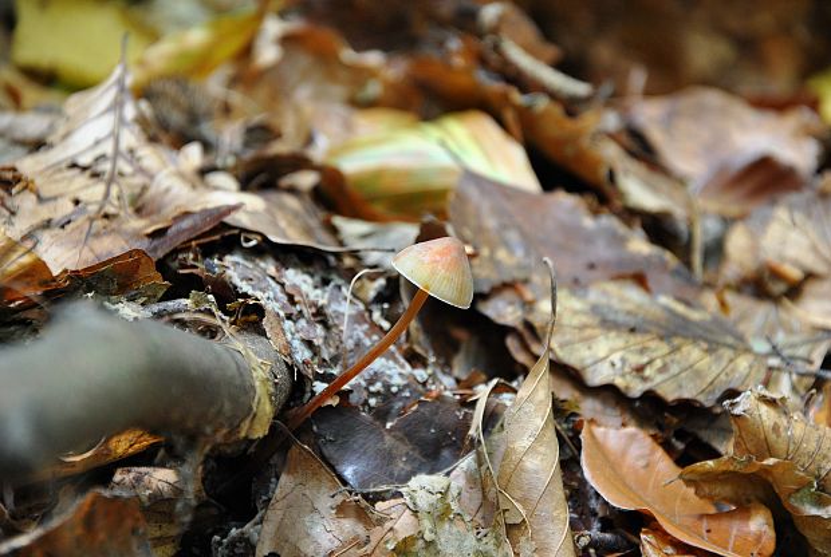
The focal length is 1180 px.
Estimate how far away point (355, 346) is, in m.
0.26
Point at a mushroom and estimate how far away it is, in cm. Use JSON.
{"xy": [430, 280], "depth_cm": 22.4}
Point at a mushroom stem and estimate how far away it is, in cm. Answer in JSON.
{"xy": [361, 362], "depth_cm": 23.2}
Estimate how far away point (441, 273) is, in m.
0.23
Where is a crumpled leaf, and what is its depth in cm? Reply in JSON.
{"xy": [660, 346], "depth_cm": 28.3}
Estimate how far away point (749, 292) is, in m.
0.34
